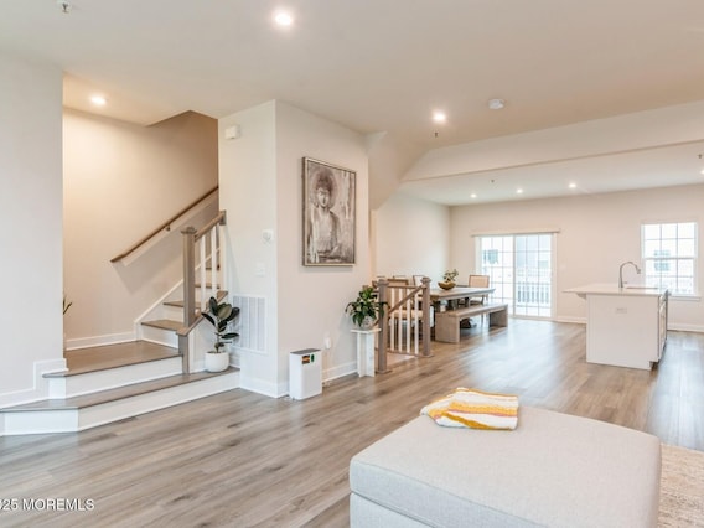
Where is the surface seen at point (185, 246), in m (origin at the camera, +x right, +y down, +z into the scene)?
(-1.60, -0.17, 4.11)

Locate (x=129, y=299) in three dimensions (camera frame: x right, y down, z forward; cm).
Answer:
(-255, 41, 494)

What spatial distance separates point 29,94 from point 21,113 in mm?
155

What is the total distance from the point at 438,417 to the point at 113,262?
4246 millimetres

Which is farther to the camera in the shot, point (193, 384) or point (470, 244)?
point (470, 244)

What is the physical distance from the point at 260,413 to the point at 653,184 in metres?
7.90

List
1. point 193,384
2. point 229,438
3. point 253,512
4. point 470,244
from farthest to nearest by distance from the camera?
point 470,244, point 193,384, point 229,438, point 253,512

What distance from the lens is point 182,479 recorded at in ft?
7.97

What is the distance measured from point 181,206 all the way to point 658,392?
5658 mm

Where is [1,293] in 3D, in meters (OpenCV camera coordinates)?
(-2.47, 0.21, 3.08)

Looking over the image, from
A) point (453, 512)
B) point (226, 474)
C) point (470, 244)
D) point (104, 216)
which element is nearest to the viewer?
point (453, 512)

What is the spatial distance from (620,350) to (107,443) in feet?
17.3

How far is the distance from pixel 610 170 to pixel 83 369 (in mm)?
7195

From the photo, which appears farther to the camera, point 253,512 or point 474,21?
point 474,21

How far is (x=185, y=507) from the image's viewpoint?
2.14 metres

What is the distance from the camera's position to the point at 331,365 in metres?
4.51

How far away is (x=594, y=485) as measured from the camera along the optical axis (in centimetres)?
138

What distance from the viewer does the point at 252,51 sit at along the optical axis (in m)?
3.02

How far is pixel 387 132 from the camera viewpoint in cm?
481

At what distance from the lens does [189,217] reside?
543 cm

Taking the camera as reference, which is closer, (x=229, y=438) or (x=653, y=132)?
(x=229, y=438)

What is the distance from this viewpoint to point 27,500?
88.5 inches

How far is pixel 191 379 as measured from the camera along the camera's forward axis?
3.86m
